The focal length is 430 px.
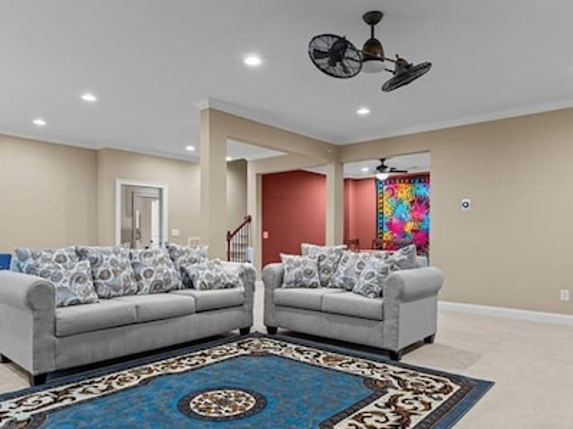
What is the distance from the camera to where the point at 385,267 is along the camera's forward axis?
3911mm

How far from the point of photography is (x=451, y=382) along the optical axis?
118 inches

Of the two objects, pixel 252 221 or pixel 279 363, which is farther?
pixel 252 221

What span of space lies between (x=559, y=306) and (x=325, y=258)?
3027mm

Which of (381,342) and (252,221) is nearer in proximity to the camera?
(381,342)

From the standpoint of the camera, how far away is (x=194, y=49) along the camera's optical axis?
3.83 m

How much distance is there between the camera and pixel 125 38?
3.60 meters

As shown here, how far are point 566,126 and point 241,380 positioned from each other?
4.90 meters

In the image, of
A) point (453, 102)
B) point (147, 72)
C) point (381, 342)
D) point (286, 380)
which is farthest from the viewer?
point (453, 102)

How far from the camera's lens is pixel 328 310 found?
392cm

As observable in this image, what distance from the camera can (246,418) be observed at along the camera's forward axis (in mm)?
2351

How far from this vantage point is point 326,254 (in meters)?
4.61

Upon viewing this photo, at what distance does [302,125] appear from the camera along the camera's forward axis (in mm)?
6503

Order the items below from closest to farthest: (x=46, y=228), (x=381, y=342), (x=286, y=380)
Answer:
(x=286, y=380), (x=381, y=342), (x=46, y=228)

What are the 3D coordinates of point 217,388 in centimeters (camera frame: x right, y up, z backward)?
(-46, -116, -280)

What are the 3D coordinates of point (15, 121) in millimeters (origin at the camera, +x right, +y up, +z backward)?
(-3974, 1357, -6233)

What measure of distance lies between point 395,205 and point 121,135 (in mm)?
7136

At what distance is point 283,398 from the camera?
8.71ft

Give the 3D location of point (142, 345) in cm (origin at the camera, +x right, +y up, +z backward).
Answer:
(-116, -106, -340)

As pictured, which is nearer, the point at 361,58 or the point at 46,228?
the point at 361,58

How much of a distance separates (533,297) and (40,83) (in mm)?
6317

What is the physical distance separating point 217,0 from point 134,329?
2.53 metres

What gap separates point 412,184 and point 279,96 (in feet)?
22.8
